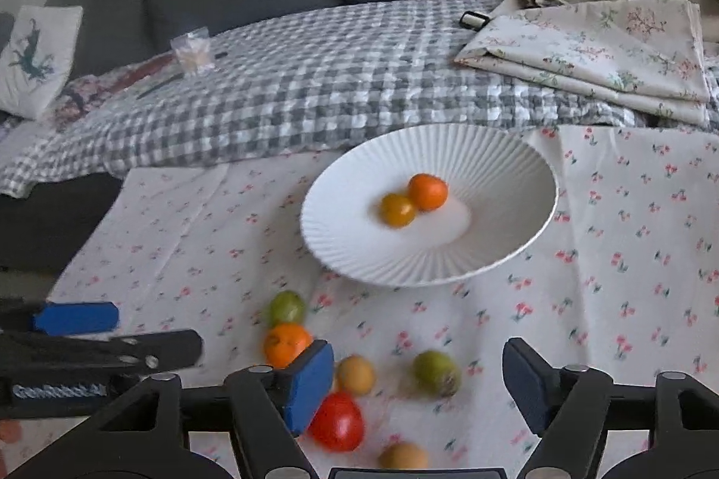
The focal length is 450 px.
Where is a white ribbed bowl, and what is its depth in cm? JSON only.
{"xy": [502, 188], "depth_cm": 38.2}
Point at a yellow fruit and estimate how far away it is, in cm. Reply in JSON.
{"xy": [400, 454], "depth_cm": 22.4}
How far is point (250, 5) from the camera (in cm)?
89.6
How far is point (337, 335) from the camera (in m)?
0.32
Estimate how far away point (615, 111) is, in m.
0.42
